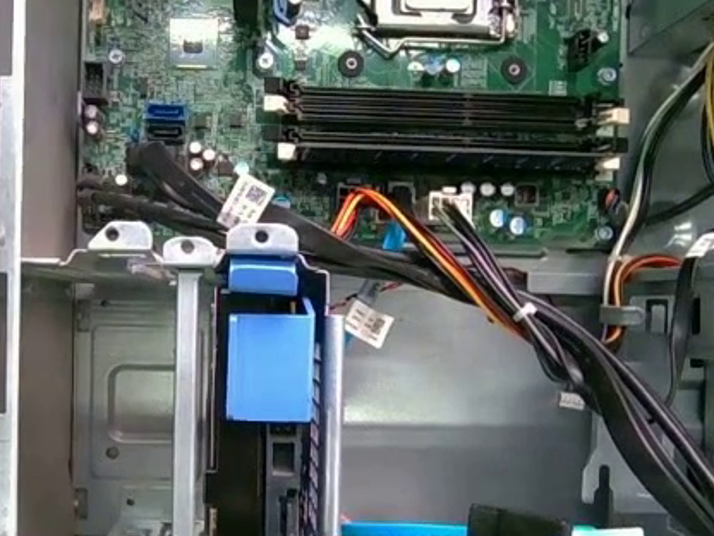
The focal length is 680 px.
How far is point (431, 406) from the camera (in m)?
0.329
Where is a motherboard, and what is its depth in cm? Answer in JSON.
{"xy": [416, 48], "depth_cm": 30.7}
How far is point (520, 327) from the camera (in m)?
0.256
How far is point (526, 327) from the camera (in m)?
0.253
